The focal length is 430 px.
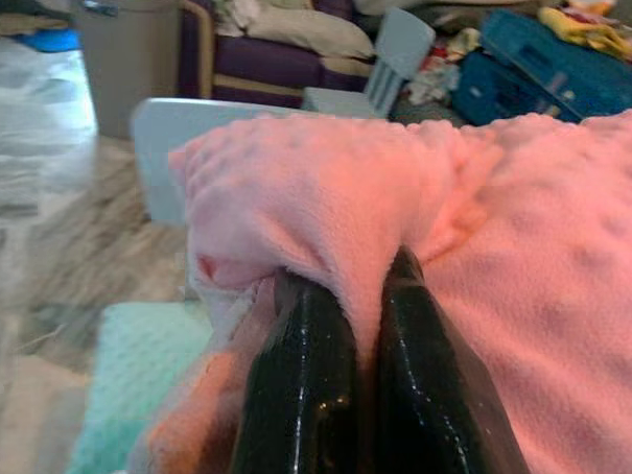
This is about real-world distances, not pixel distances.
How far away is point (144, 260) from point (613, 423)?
1055 millimetres

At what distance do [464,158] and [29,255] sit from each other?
108.7cm

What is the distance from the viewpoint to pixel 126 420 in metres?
0.439

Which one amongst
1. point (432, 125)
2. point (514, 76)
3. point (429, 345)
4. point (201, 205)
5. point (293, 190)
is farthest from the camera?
point (514, 76)

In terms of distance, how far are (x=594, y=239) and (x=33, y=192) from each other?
1.311 m

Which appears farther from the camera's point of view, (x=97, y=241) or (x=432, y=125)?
(x=97, y=241)

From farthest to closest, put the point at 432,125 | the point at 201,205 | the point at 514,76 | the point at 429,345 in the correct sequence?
the point at 514,76, the point at 432,125, the point at 201,205, the point at 429,345

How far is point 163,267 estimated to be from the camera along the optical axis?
1.014 m

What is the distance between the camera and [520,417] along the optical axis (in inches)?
3.11

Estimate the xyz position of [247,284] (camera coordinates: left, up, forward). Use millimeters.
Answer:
(17, -12, 109)

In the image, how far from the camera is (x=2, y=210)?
3.470ft

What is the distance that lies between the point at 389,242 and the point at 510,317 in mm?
34

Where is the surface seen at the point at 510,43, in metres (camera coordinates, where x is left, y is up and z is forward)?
(-0.479, 0.478, 1.036)

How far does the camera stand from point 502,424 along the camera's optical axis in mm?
59

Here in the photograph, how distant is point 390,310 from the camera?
2.67 inches

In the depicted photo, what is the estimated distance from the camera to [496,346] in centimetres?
8.7

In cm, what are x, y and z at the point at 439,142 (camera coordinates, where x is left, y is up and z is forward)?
(-4.2, 3.2, 14.3)

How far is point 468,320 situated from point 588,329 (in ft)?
0.077

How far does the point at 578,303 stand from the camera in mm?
89

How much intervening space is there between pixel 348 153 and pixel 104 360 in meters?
0.466

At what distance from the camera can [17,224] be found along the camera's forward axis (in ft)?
3.382

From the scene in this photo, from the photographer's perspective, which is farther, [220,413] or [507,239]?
[507,239]
